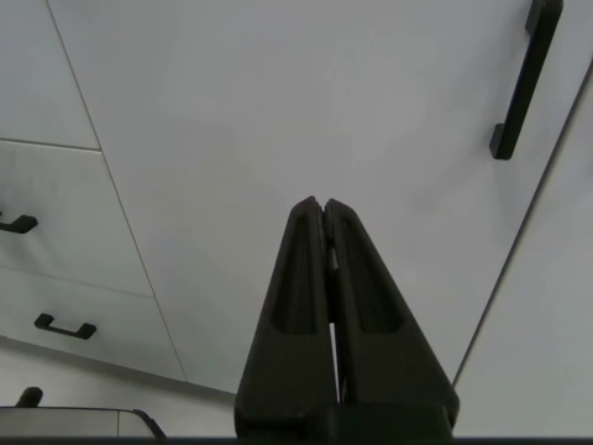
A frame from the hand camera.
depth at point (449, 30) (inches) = 9.9
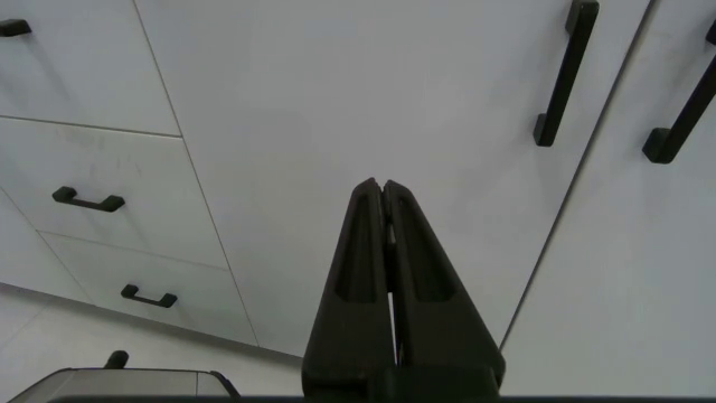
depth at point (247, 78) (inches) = 12.7
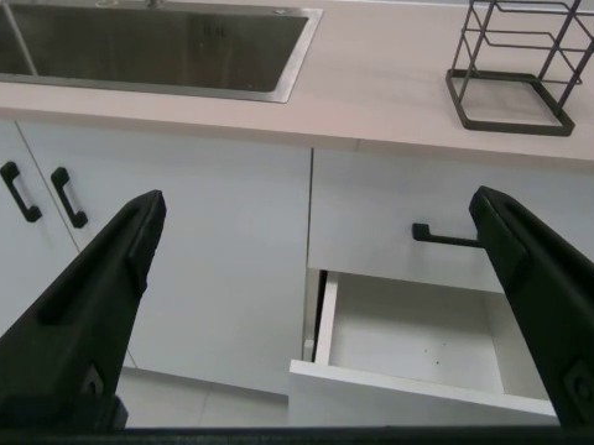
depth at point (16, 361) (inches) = 2.7
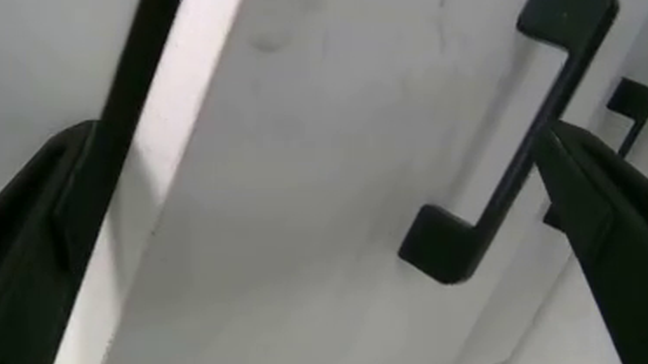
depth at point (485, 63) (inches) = 7.0
